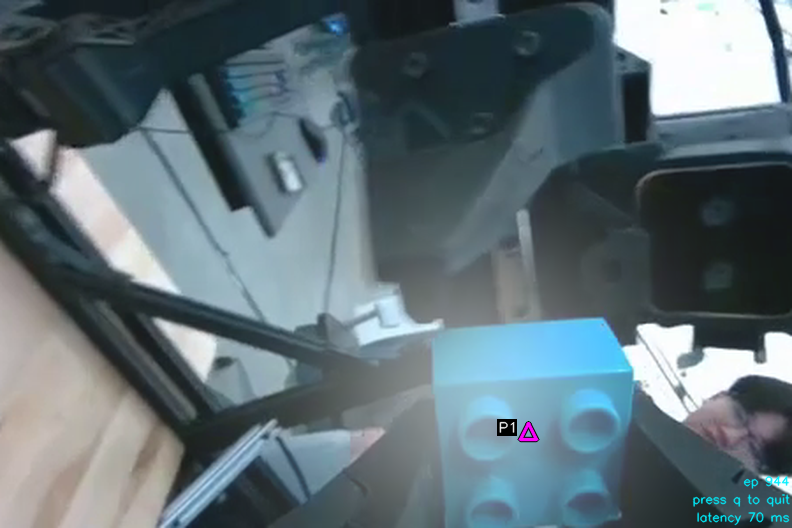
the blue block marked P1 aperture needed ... 30 mm.
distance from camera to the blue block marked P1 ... 88 mm.
